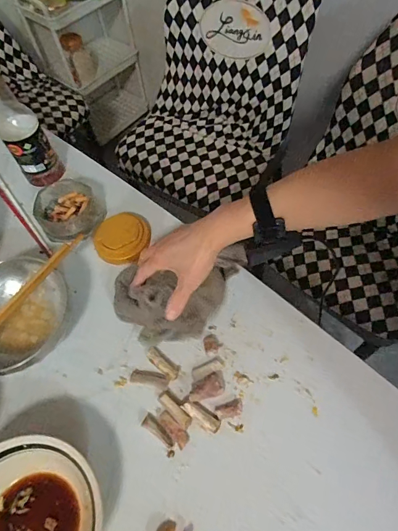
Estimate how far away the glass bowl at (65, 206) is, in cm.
61.3
